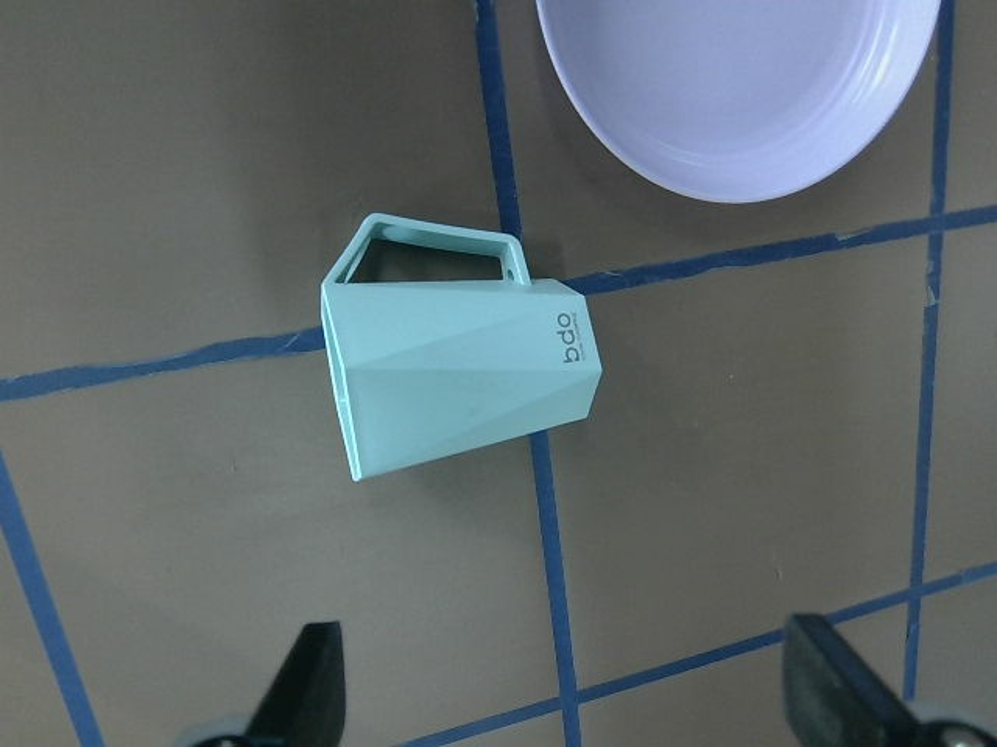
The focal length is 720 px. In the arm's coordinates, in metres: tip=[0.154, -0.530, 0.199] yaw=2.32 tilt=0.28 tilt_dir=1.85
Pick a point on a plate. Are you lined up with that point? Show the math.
Plate: pixel (728, 100)
Spot straight below the gripper: (452, 446)
Offset right in the picture ≈ 0.149 m
Offset up in the picture ≈ 0.138 m
Picture right, in the arm's axes = (cos(yaw), sin(yaw)) = (cos(2.32), sin(2.32)) = (-0.681, 0.732)
Picture up, in the arm's axes = (-sin(yaw), cos(yaw)) = (-0.732, -0.681)
Move = offset right * picture right + offset up * picture up = 0.149 * (-0.681, 0.732) + 0.138 * (-0.732, -0.681) = (-0.202, 0.015) m
Target = tip + move = (0.154, -0.530) + (-0.202, 0.015) = (-0.048, -0.515) m
Length of the move = sqrt((-0.202)^2 + 0.015^2) = 0.203 m
Lined up (within 0.02 m)? 0.203 >= 0.02, so no
